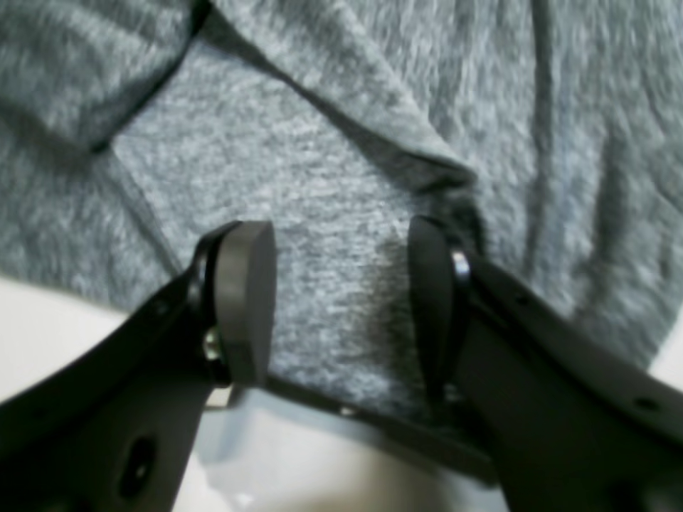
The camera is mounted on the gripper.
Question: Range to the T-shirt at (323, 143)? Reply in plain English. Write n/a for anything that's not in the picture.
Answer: The T-shirt at (323, 143) has a depth from the camera of 133 millimeters.

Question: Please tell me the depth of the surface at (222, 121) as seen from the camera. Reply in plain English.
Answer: The surface at (222, 121) sits 136 millimeters from the camera.

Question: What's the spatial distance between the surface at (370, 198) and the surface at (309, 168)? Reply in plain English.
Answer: distance from the surface at (370, 198) to the surface at (309, 168) is roughly 24 millimeters

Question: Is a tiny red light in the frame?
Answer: no

